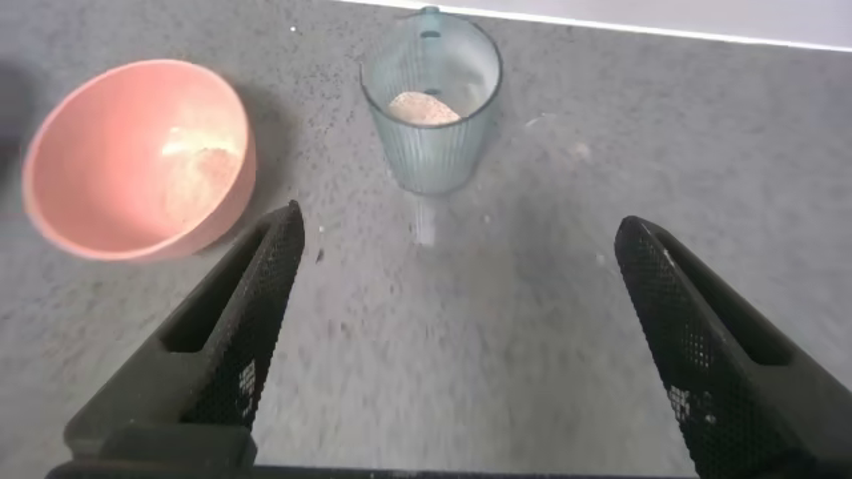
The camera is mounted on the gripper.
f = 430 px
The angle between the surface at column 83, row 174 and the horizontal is 67°.
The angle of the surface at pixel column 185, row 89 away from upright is 26°.
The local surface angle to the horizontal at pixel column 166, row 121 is 79°.
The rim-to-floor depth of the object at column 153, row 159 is 6.5 cm.
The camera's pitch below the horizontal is 70°.
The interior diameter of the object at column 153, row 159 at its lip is 13.7 cm.
